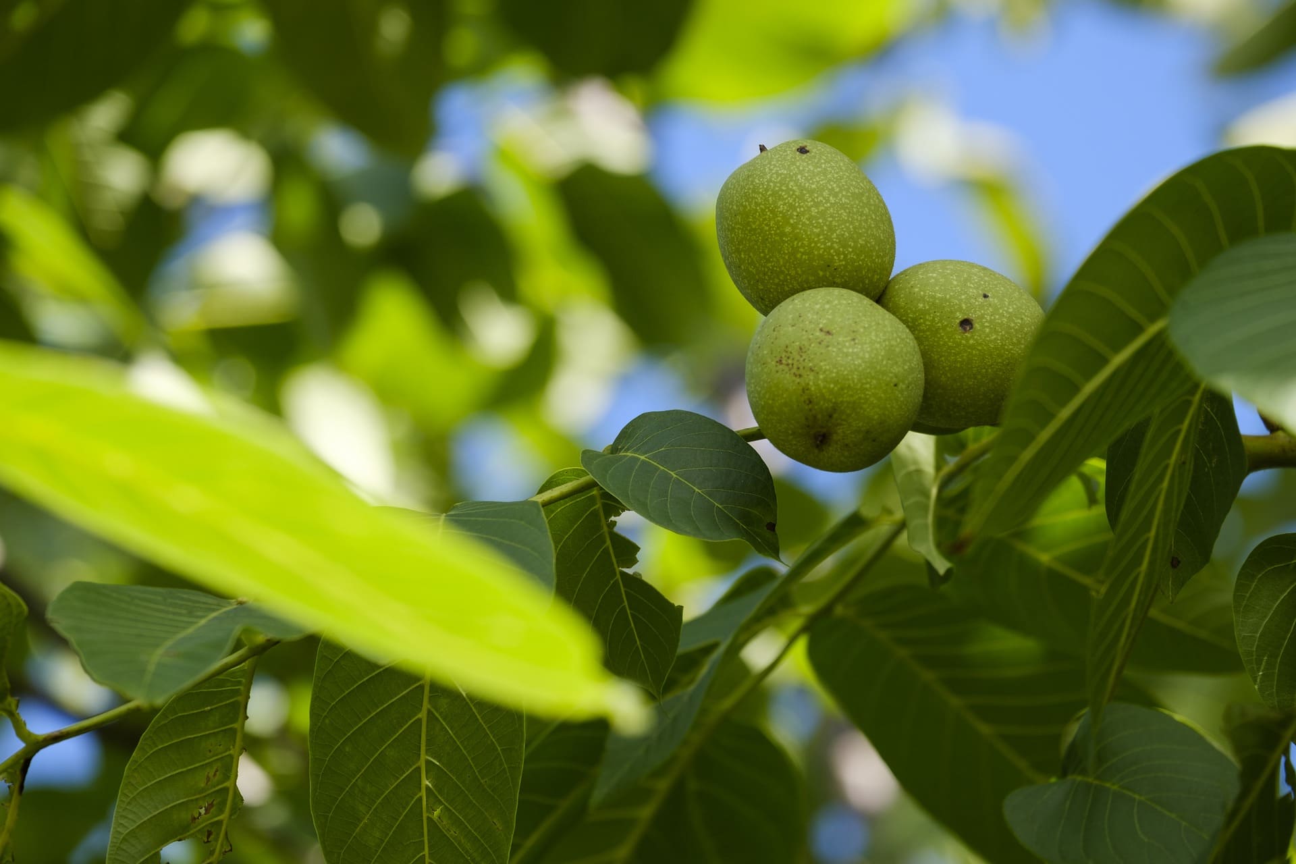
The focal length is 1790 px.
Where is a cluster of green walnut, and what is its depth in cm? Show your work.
Location: (858, 315)
Edge pixels: (731, 175), (962, 426)
Span in pixels = sqrt((962 - 731)^2 + (426 - 175)^2) = 341 px
True span ≈ 8.9 cm
Depth = focal length * true span / span in pixels = 1790 * 8.9 / 341 = 46.7 cm
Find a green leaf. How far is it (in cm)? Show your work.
Location: (1141, 544)
Edge pixels: (1094, 720), (1187, 391)
Span in pixels = sqrt((1187 - 1094)^2 + (720 - 391)^2) = 342 px
True span ≈ 8.4 cm
Depth = focal length * true span / span in pixels = 1790 * 8.4 / 342 = 44.0 cm
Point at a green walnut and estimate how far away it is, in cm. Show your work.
Location: (833, 380)
Edge pixels: (791, 297), (876, 460)
Span in pixels = sqrt((876 - 791)^2 + (460 - 297)^2) = 184 px
True span ≈ 4.6 cm
Depth = focal length * true span / span in pixels = 1790 * 4.6 / 184 = 44.8 cm
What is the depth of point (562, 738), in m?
0.57
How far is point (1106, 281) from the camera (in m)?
0.39
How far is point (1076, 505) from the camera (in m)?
0.56
